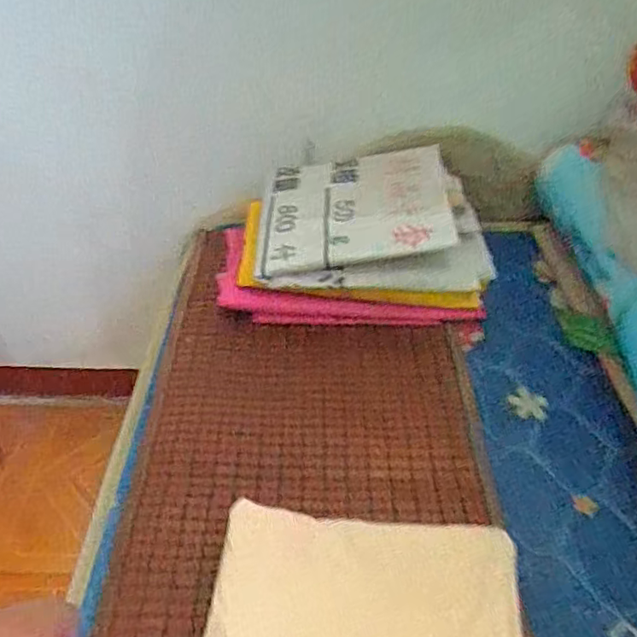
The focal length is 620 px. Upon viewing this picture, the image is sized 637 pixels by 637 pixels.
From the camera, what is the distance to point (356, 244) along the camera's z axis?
3.142ft

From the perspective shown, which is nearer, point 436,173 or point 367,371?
point 367,371

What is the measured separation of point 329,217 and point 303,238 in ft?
0.210

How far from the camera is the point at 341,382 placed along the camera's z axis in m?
0.938

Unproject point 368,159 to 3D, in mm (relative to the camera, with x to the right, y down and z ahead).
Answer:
(91, -292, 1129)

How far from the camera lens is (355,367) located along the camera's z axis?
3.142ft

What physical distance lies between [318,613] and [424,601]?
0.371 ft

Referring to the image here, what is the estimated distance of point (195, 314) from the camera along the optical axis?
1.043m

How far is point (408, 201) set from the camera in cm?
102.0

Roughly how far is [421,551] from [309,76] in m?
0.865

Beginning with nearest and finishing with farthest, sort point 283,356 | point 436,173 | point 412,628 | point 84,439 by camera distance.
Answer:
point 412,628, point 283,356, point 436,173, point 84,439

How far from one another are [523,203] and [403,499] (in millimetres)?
695

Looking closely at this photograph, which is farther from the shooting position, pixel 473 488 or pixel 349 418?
pixel 349 418

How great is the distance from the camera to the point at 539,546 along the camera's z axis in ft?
2.466

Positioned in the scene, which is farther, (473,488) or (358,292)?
(358,292)

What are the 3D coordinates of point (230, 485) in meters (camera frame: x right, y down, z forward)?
(-0.114, 0.217, 0.802)

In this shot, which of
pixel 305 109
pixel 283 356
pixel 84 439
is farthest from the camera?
pixel 84 439

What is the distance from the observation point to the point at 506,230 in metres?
1.227

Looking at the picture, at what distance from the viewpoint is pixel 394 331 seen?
3.310ft

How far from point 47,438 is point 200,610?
4.088 ft

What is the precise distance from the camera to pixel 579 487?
80.7 centimetres

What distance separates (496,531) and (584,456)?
21.2cm

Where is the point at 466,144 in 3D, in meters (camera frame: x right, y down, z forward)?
(0.283, -0.332, 1.178)
